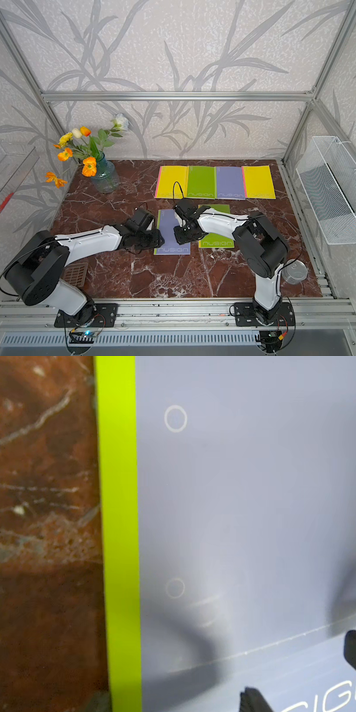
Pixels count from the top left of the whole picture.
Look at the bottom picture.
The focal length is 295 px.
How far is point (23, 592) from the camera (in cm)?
8.2
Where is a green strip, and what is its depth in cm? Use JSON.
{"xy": [119, 504], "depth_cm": 8.6}
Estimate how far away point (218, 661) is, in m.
0.109
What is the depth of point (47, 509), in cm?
8.1
